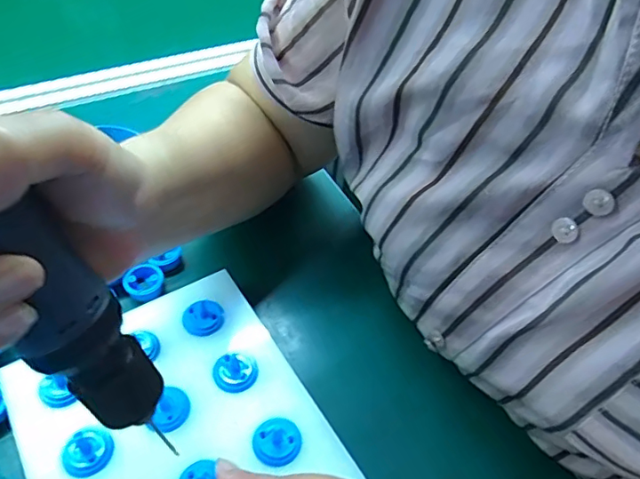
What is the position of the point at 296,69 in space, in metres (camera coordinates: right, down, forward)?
(-0.015, -0.105, 0.321)

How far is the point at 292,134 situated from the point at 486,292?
7.22 inches

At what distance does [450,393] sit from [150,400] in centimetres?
19.8

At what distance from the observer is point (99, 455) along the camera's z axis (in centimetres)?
27.1

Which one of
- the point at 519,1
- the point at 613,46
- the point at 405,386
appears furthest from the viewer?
the point at 405,386

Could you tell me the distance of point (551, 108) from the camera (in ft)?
0.685

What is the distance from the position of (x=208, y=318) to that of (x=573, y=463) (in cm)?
22.8

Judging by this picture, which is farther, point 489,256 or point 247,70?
point 247,70

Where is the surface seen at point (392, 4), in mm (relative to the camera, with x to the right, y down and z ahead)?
(36, -115, 256)

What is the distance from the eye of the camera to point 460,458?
30.6cm

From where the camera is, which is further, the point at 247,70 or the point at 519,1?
the point at 247,70

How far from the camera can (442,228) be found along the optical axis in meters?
0.268

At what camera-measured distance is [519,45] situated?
218 mm

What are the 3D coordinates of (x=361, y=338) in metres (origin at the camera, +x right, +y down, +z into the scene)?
(0.029, 0.069, 0.364)

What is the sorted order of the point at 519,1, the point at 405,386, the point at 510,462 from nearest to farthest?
the point at 519,1, the point at 510,462, the point at 405,386

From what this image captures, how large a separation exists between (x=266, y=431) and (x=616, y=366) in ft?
0.576

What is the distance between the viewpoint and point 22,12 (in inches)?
55.56

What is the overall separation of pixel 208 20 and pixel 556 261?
198.7cm

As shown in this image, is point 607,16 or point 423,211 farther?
point 423,211

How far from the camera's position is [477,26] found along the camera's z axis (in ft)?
0.752

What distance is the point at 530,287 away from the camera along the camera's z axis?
24.1cm

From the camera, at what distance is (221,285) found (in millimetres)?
354

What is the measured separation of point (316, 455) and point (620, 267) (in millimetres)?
179
